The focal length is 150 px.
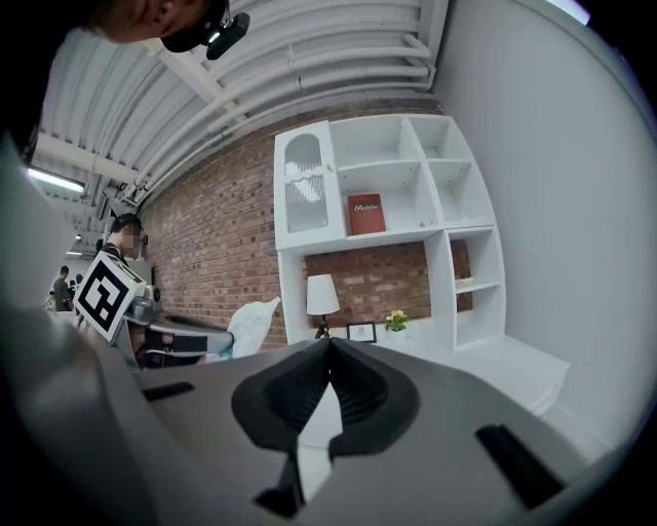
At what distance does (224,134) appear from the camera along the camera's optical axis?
1.10m

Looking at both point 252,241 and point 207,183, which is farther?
point 207,183

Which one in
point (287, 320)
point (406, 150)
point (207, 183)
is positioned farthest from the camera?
point (207, 183)

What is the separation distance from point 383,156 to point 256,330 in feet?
3.60

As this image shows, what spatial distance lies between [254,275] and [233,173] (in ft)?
3.30

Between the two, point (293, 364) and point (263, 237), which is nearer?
point (293, 364)

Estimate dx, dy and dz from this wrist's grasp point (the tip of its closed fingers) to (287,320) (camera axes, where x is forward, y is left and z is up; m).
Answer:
(0.542, 0.185, -0.205)

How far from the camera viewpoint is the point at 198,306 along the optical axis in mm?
1165

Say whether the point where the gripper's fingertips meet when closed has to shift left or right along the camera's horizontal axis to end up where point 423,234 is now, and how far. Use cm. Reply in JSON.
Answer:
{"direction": "right", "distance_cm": 42.8}

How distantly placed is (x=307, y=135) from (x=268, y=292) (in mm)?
992

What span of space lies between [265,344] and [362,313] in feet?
2.44

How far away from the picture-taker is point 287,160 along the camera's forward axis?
0.69 meters

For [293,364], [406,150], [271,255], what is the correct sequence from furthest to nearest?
[271,255]
[406,150]
[293,364]

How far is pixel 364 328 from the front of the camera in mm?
794

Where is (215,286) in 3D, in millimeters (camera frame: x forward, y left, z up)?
(1132, 989, -209)

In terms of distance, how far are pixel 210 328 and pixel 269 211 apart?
1.06m

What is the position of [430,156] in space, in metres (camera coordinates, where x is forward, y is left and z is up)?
(0.815, -0.659, 0.698)

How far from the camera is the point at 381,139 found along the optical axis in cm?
78.9

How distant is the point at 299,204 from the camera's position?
65.8 cm

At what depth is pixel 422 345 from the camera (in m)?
0.63

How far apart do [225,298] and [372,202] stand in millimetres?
1276

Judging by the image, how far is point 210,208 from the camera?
1.22 meters

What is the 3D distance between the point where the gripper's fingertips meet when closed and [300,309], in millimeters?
741

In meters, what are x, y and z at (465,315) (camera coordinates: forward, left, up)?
(0.708, -0.774, -0.314)

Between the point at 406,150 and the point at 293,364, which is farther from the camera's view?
the point at 406,150

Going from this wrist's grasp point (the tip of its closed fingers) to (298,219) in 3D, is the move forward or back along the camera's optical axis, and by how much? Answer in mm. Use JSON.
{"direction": "forward", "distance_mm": 547}

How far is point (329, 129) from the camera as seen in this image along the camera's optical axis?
653mm
